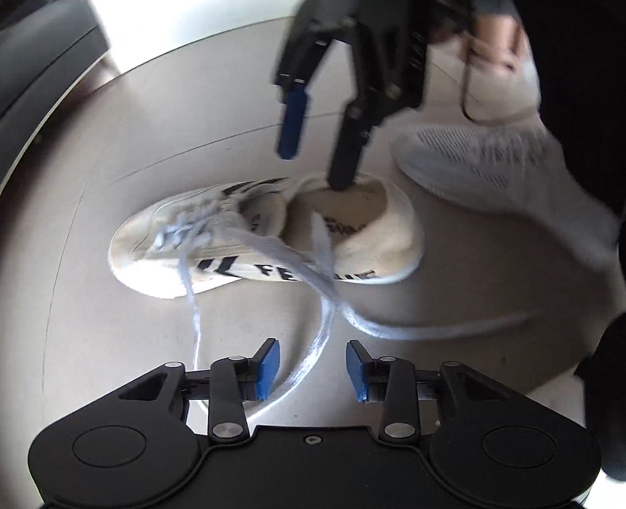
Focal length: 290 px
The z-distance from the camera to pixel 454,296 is 0.211m.
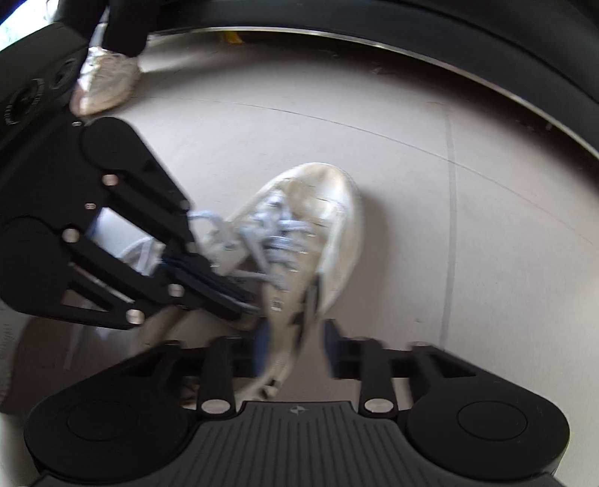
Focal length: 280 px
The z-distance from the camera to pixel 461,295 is 0.238m.
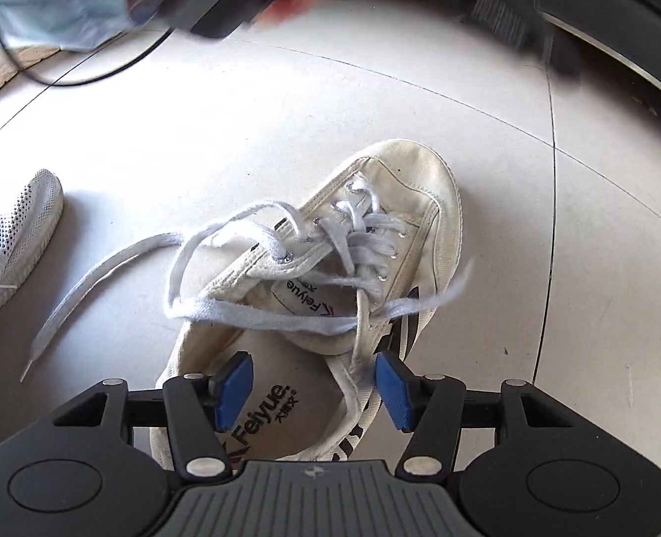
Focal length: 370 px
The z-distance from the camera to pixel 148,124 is 0.331m.
